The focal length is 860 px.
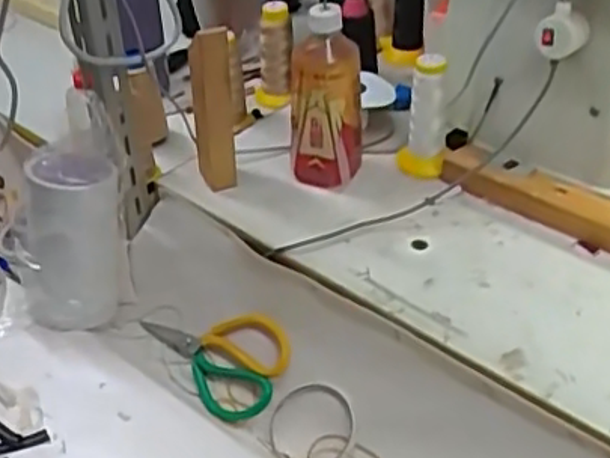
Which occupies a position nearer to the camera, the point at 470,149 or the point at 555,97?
the point at 555,97

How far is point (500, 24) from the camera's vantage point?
83.1cm

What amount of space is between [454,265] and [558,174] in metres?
0.158

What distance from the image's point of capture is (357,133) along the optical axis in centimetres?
90.3

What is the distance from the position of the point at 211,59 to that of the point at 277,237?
184mm

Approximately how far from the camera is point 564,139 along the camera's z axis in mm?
848

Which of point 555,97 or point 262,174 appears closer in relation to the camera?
point 555,97

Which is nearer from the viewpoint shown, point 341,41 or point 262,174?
point 341,41

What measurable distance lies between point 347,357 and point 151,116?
382 mm

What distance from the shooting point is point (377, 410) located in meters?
0.765

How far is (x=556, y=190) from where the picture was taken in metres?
0.860

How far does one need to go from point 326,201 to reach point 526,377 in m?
0.282

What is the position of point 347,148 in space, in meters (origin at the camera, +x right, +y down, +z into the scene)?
(0.042, -0.083, 0.890)

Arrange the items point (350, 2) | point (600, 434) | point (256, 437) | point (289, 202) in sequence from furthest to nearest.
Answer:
point (350, 2) → point (289, 202) → point (256, 437) → point (600, 434)

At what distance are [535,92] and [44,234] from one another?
483 millimetres

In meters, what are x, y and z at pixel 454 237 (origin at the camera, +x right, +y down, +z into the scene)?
(0.140, 0.008, 0.834)

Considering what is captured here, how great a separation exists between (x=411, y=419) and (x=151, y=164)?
1.363ft

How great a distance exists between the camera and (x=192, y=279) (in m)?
0.891

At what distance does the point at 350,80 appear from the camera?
84.7 centimetres

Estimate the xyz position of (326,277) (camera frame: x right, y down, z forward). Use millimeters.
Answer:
(19, 45, 798)

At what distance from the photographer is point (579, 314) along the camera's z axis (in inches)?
28.75

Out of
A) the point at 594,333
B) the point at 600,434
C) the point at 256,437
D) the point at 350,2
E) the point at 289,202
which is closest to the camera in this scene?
the point at 600,434

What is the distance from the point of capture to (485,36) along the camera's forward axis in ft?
2.795
